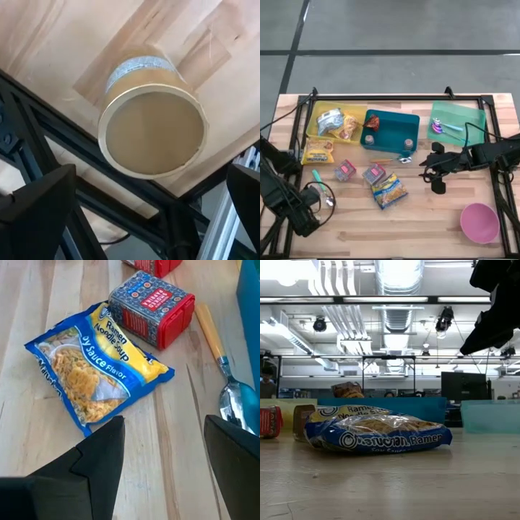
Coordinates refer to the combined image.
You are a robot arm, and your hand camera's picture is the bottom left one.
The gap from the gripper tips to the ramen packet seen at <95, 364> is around 15.2 cm.
